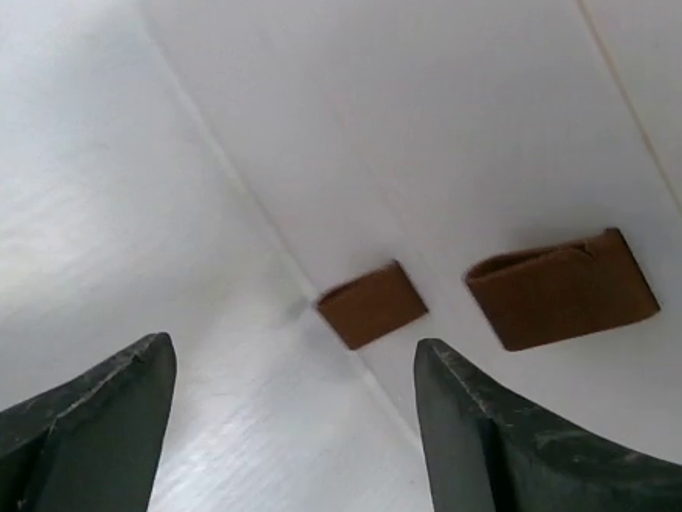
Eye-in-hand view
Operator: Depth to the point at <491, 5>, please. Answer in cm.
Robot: It's 11.4cm away.
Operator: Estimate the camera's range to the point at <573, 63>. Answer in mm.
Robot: Somewhere near 108mm.
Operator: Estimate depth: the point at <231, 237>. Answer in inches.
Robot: Roughly 8.8in from the viewpoint.
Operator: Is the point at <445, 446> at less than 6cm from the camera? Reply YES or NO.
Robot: NO
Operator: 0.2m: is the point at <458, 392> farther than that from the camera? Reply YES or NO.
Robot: NO
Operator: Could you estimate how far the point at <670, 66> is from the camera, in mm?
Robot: That's 98mm.
